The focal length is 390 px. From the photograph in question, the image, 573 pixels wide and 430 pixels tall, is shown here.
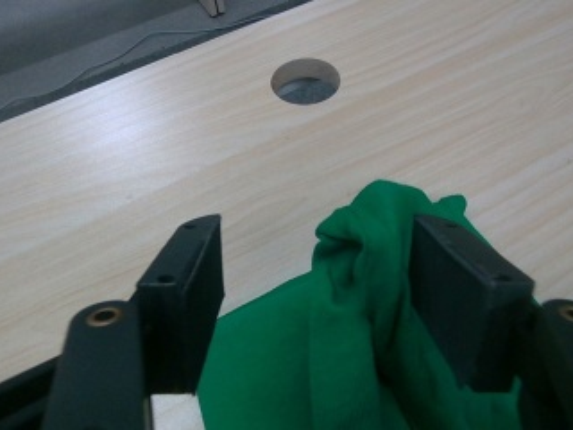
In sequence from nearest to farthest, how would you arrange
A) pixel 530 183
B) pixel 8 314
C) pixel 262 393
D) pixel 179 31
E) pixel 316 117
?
pixel 262 393, pixel 8 314, pixel 530 183, pixel 316 117, pixel 179 31

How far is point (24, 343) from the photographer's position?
0.19 meters

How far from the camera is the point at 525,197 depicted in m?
0.22

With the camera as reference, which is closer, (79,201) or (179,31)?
(79,201)

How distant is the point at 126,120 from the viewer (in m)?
0.27

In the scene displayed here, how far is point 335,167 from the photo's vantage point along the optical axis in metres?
0.24

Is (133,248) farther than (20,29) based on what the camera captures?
No

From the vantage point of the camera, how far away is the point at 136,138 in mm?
263

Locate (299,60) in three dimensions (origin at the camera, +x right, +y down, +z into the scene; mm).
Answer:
(10, -118, 296)

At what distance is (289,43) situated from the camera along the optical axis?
0.31 m

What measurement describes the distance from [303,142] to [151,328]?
0.639 ft

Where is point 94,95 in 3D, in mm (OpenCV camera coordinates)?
(-144, -89, 290)

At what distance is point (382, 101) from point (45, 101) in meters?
1.42

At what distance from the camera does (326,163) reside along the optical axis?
0.24 meters

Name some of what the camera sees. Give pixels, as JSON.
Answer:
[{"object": "cloth", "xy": [355, 305]}]

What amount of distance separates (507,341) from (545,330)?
11 millimetres

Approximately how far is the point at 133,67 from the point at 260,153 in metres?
1.35

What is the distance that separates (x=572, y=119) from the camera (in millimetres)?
248
